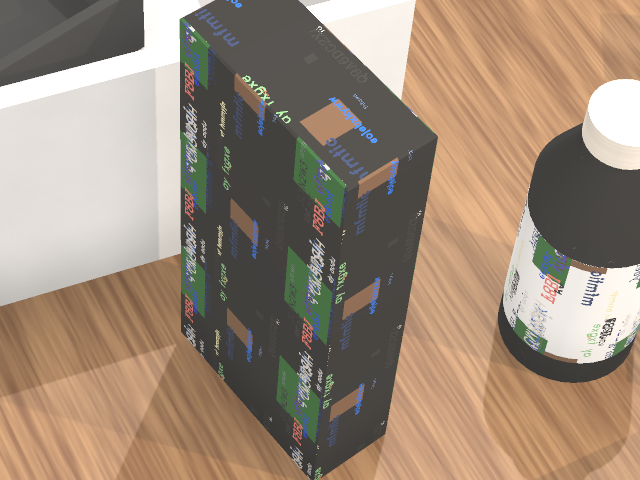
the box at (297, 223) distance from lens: 58.9 centimetres
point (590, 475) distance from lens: 70.8 centimetres
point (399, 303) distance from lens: 63.2 centimetres
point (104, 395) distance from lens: 71.6 centimetres
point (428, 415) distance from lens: 71.9 centimetres
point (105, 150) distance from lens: 68.3 centimetres
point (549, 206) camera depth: 66.1 centimetres
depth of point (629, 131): 63.2 centimetres
